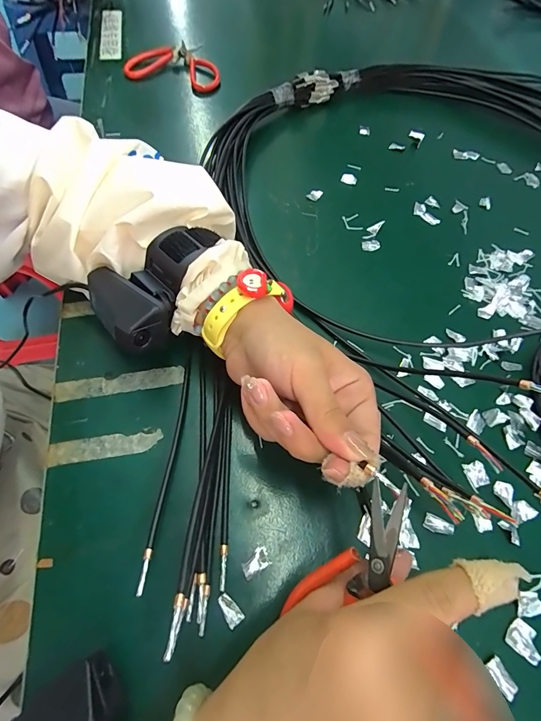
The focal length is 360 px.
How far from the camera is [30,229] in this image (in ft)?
0.818

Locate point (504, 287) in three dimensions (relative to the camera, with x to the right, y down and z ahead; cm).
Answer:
(20.3, -6.3, 31.2)

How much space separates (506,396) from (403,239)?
16.9 centimetres

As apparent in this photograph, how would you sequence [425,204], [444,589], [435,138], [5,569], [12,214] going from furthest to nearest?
[435,138] > [425,204] > [5,569] > [12,214] > [444,589]

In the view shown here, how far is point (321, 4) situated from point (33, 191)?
2.589ft

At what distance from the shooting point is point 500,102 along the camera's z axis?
1.484 ft

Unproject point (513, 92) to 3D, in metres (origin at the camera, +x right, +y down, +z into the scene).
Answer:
(0.303, -0.335, 0.448)

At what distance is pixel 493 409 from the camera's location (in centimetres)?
26.1

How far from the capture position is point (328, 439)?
16.7cm

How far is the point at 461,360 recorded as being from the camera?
0.911 feet

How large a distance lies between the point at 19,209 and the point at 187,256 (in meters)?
0.124

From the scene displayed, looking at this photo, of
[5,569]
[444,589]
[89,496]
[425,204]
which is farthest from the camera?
[425,204]

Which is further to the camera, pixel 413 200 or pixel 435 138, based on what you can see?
pixel 435 138

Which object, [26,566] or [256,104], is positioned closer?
[26,566]

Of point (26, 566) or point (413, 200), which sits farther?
point (413, 200)

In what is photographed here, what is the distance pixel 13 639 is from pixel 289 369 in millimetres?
299

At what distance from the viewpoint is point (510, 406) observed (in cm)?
26.3

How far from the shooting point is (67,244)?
23.6 cm

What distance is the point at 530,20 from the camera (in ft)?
2.093

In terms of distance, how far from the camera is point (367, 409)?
0.186m

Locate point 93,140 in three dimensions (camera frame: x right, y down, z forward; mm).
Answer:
(-117, -146, 238)

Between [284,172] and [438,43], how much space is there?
47.3 centimetres

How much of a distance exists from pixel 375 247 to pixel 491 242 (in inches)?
4.40
